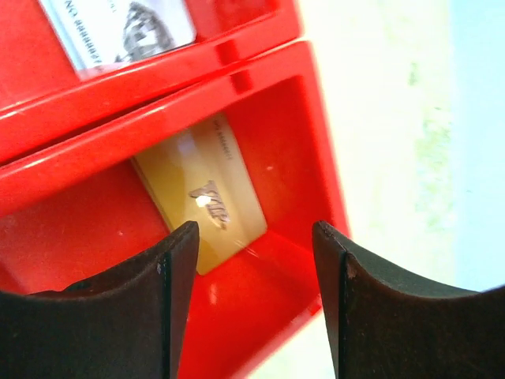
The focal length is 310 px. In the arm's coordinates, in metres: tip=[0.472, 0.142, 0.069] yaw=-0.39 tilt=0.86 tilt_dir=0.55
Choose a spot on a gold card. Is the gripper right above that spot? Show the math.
Gold card: pixel (193, 173)
Spot straight below the gripper: (215, 207)
Error right in the picture ≈ -0.013 m
Error up in the picture ≈ 0.022 m
Picture right, in the arm's axes = (cos(yaw), sin(yaw)) = (cos(-0.39), sin(-0.39)) = (0.925, -0.380)
Picture up, in the arm's axes = (-sin(yaw), cos(yaw)) = (0.380, 0.925)
Move = error right · picture right + error up · picture up = -0.013 · (0.925, -0.380) + 0.022 · (0.380, 0.925) = (-0.004, 0.025) m
New position = tip + move = (0.472, 0.142) + (-0.004, 0.025) = (0.468, 0.167) m
Length of the move = √((-0.004)² + 0.025²) = 0.025 m
Lined up (within 0.02 m)? 0.025 ≥ 0.02, so no
